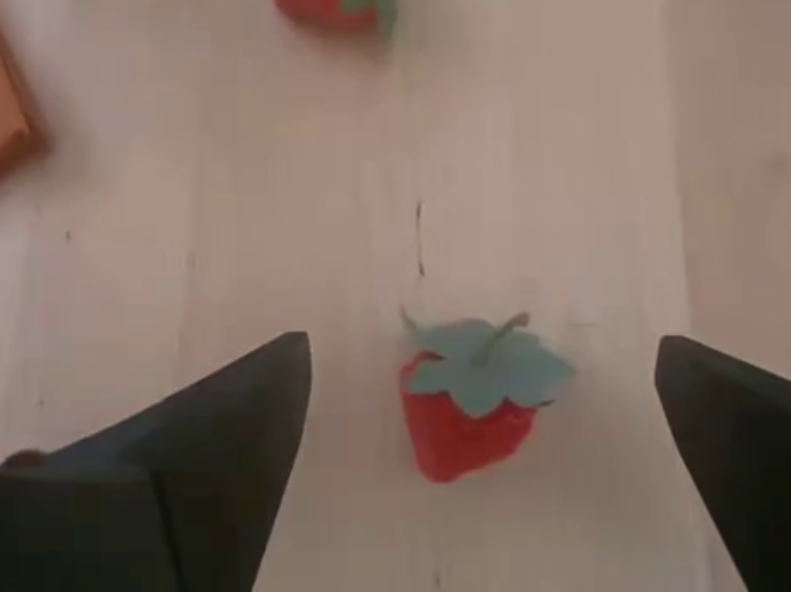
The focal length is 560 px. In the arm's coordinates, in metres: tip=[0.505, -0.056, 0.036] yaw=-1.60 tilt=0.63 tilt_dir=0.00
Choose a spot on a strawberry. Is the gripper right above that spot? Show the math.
Strawberry: at (476, 378)
Going straight down, the gripper lands at: (474, 390)
Gap right in the image ≈ 0.001 m
Gap up in the image ≈ 0.003 m
Image right, in the arm's axes = (cos(yaw), sin(yaw)) = (cos(-1.60), sin(-1.60)) = (-0.029, -1.000)
Image up, in the arm's axes = (-sin(yaw), cos(yaw)) = (1.000, -0.029)
Move = gap right * image right + gap up * image up = 0.001 * (-0.029, -1.000) + 0.003 * (1.000, -0.029) = (0.003, -0.001) m
Goal = tip + move = (0.505, -0.056) + (0.003, -0.001) = (0.508, -0.057) m
Length of the move = sqrt(0.003^2 + (-0.001)^2) = 0.003 m
Lined up (within 0.02 m)? 0.003 < 0.02, so yes
